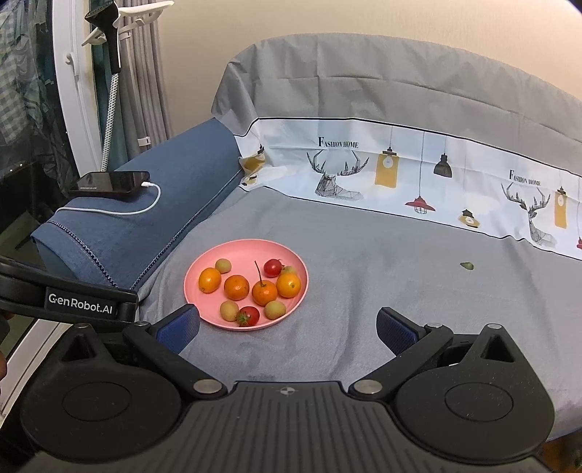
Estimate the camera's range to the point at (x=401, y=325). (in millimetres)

around 102 mm

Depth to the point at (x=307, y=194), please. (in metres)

around 0.691 m

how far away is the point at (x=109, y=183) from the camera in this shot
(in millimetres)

around 395 mm

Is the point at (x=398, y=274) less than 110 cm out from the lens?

yep

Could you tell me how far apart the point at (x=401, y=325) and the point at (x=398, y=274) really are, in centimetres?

around 38.8 cm

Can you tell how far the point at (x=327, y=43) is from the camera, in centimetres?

around 62.2 cm

